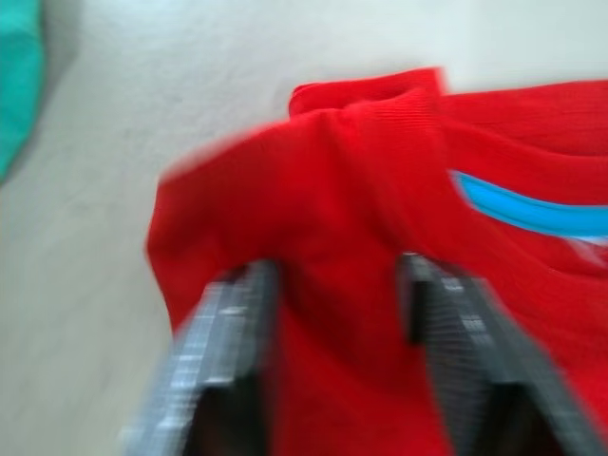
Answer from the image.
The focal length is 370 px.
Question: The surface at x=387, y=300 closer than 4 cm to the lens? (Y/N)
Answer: N

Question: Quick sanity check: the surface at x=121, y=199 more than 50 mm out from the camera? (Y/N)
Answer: Y

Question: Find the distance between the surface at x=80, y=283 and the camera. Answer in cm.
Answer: 10.4

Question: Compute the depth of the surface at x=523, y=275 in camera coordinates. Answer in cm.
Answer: 9.9

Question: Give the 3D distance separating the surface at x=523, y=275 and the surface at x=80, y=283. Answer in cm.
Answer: 12.3

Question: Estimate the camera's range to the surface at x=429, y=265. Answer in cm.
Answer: 8.3

